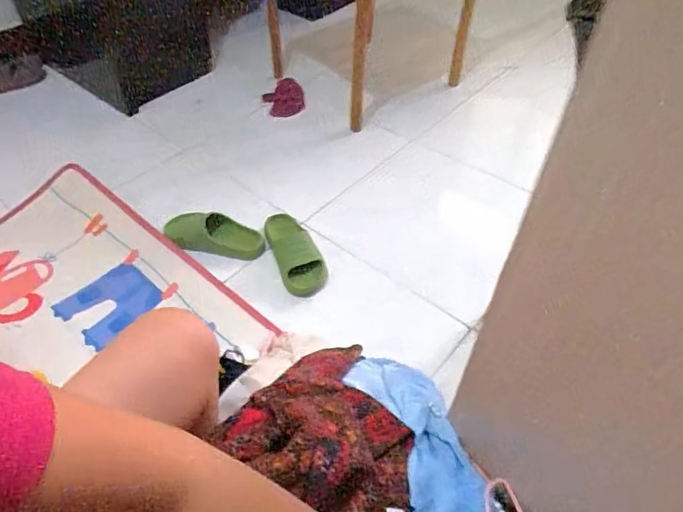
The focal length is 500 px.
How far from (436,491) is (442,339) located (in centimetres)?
54.0

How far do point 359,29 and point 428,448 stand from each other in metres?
1.250

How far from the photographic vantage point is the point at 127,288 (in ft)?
3.583

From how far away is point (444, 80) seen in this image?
1727 millimetres

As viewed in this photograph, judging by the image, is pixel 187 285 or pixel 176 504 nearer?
pixel 176 504

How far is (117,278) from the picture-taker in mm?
1109

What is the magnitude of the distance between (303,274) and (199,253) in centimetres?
26.6

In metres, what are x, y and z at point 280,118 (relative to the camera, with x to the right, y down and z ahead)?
(-0.195, -0.438, 1.590)

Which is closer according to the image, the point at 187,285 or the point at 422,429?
the point at 422,429

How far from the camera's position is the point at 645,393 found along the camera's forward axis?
1.926ft

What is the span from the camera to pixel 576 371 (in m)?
0.620

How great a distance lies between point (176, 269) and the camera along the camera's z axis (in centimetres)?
114.1

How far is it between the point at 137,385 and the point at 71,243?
2.461 ft

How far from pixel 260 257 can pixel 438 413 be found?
60.4 cm

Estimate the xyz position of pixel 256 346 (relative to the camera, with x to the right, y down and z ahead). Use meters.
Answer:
(-0.171, 0.182, 0.993)

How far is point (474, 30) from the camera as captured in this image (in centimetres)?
172.6

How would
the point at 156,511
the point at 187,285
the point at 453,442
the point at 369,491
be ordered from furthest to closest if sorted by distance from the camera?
the point at 187,285 > the point at 453,442 > the point at 369,491 > the point at 156,511

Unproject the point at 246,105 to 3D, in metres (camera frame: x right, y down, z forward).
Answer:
(-0.303, -0.475, 1.566)

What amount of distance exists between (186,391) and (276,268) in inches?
23.50

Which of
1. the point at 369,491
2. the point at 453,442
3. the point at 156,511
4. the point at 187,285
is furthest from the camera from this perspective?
the point at 187,285

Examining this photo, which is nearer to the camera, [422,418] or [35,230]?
[422,418]

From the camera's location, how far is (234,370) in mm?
847

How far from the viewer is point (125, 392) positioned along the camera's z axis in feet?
1.852
